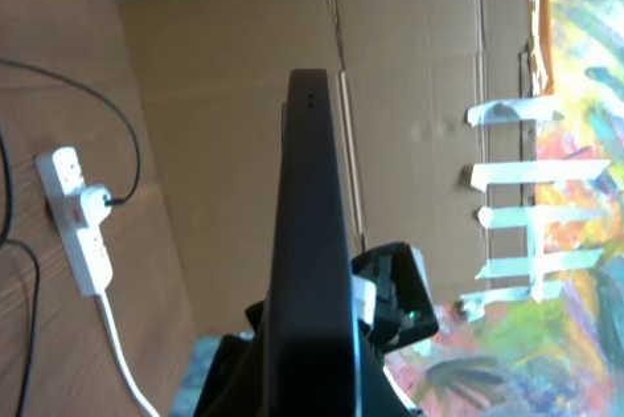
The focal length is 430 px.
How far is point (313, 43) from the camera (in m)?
0.903
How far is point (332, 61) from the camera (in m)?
0.913
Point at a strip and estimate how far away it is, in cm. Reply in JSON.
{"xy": [537, 171], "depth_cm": 99.3}
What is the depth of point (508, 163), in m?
0.984
